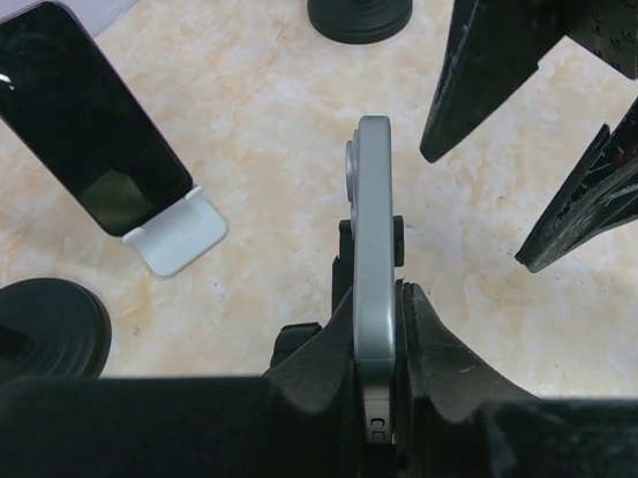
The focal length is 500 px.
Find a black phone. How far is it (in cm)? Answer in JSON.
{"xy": [30, 61], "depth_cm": 29.8}
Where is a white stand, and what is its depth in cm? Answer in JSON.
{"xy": [182, 232], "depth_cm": 40.1}
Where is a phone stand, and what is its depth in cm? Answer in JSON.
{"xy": [359, 0], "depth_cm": 52.1}
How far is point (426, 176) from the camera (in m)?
0.434
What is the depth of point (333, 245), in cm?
40.3
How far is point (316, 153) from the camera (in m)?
0.448
